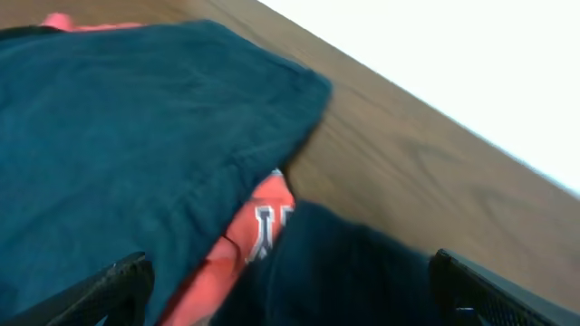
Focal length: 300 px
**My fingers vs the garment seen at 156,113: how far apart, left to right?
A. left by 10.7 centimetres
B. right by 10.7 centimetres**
A

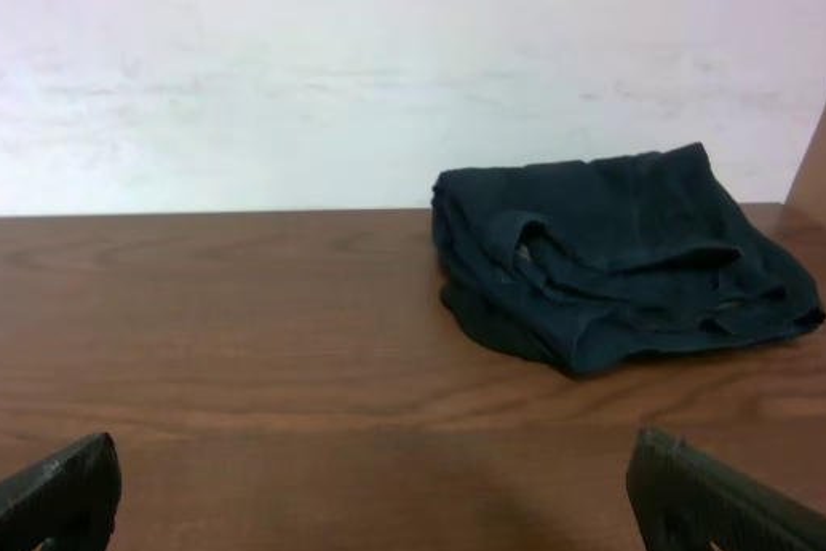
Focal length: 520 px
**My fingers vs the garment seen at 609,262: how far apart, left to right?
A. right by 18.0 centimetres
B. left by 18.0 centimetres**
A

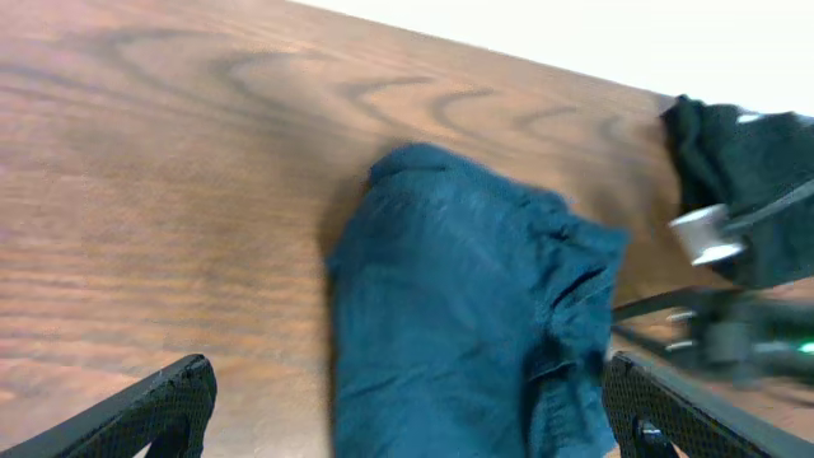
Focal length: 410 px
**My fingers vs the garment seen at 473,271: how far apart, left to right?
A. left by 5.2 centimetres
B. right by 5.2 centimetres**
B

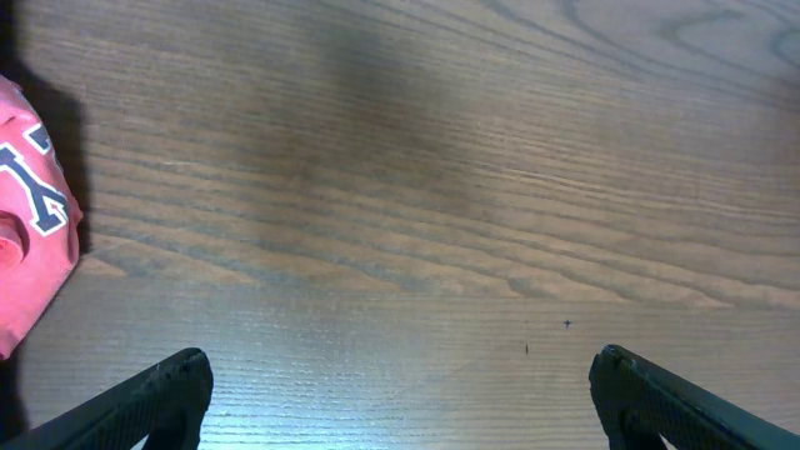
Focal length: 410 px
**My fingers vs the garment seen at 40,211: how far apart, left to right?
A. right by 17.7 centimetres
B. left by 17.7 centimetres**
B

